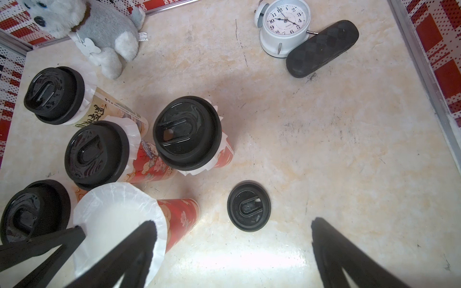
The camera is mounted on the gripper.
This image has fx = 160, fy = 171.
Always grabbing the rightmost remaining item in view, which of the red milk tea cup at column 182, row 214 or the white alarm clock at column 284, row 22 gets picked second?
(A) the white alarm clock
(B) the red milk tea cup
B
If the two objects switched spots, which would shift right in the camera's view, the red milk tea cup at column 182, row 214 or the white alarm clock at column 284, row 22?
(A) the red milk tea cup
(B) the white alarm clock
A
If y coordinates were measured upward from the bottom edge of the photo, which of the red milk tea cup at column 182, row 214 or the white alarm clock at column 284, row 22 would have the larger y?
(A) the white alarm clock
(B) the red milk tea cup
A
